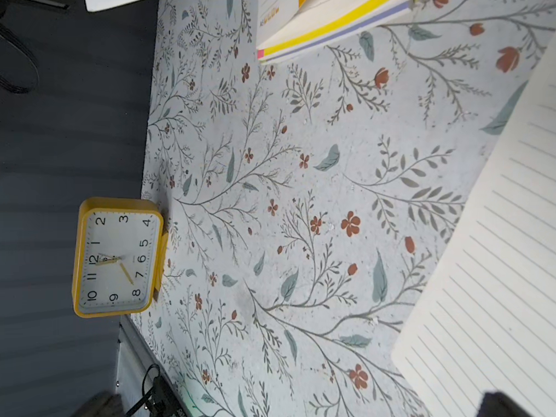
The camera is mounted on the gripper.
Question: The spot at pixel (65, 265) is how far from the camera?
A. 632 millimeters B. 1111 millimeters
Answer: A. 632 millimeters

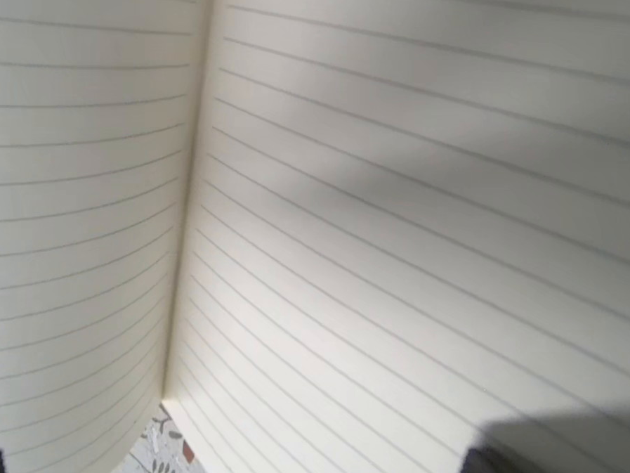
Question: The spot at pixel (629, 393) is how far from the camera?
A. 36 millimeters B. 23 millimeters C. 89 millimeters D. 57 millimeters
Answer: C. 89 millimeters

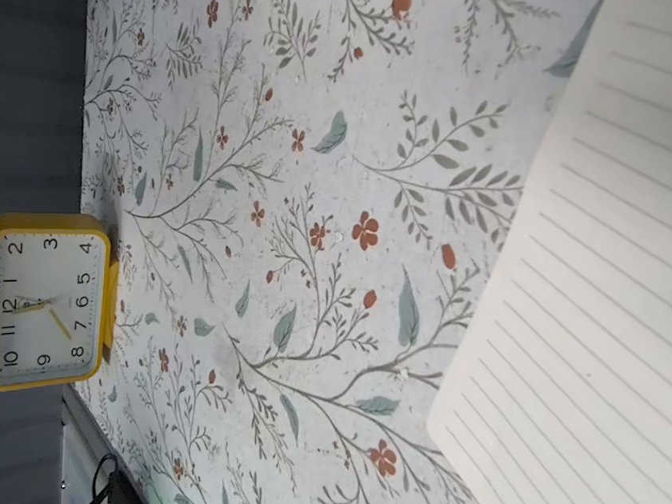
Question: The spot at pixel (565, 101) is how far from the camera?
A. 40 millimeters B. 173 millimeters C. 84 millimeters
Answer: B. 173 millimeters

